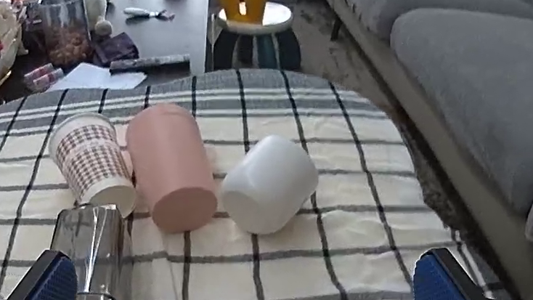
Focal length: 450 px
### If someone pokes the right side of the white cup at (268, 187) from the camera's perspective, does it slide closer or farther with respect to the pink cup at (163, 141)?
closer

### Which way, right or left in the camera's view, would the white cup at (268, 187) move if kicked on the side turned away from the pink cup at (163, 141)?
left

